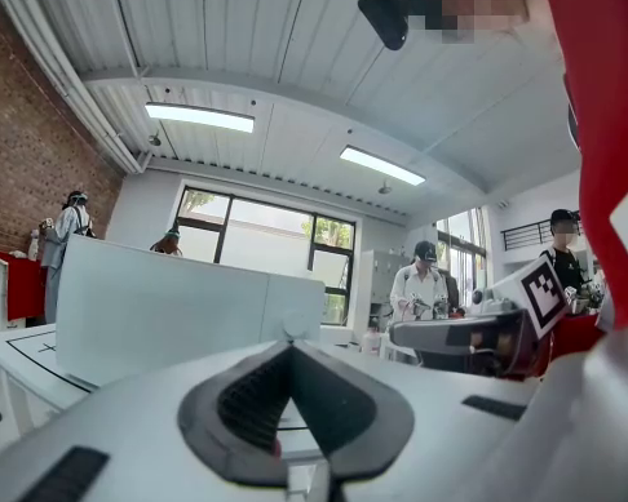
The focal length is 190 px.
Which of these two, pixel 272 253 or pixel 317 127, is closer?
pixel 317 127

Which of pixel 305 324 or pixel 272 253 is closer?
pixel 305 324

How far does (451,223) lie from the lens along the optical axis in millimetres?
5384

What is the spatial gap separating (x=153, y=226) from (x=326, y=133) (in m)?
2.893

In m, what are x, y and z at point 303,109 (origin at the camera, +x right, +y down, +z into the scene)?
(-0.072, -1.347, 1.601)

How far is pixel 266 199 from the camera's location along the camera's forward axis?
3.380 metres

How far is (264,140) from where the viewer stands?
7.551ft

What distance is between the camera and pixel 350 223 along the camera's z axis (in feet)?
13.384

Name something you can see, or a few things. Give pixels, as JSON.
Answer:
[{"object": "microwave", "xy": [171, 306]}]

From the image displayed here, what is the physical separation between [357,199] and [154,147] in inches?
147.41

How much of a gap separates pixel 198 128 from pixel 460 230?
710.7cm

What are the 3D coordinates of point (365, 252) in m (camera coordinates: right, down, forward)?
(0.951, 0.025, 3.616)

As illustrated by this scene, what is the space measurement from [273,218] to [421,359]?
3.466 meters

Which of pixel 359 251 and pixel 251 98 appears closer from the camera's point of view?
pixel 251 98

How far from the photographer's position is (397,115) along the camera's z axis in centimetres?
177.6

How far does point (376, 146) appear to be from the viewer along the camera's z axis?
7.544 feet

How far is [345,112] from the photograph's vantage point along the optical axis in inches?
66.37

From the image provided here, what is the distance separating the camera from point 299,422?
0.880 feet
